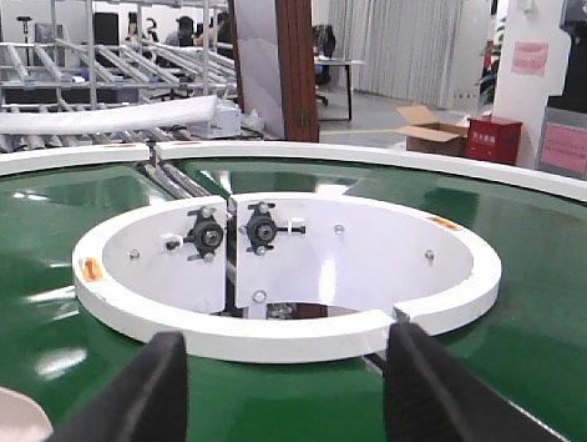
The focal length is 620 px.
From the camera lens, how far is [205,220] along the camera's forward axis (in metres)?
1.133

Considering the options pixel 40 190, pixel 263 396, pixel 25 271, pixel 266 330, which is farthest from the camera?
pixel 40 190

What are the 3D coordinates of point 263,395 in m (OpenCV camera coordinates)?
(-0.031, 0.179, 0.635)

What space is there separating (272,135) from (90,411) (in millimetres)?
2228

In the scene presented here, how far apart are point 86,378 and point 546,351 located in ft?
1.758

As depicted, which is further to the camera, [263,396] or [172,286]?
[172,286]

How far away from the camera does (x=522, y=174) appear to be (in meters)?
1.547

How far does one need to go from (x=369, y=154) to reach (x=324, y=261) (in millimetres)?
583

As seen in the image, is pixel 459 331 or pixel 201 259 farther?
pixel 201 259

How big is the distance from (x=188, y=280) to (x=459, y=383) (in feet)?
3.506

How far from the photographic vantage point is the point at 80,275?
80.3 centimetres

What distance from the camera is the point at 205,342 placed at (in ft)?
2.245

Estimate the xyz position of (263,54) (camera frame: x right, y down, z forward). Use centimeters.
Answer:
(-10.7, -60.1, 221.5)

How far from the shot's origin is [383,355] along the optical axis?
717 millimetres

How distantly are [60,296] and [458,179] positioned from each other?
42.54 inches

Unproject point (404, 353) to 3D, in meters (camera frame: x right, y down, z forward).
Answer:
(0.019, 0.023, 0.107)

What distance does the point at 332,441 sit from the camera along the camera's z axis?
57.4cm

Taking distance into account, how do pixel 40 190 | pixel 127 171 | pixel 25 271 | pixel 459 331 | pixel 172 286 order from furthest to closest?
pixel 127 171 → pixel 40 190 → pixel 172 286 → pixel 25 271 → pixel 459 331

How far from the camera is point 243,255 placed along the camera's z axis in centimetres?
120.8

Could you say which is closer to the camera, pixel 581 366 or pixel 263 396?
pixel 263 396

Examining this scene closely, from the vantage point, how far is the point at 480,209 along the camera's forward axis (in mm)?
1347

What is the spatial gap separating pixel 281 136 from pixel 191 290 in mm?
1175

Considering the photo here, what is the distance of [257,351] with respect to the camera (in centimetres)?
67.8
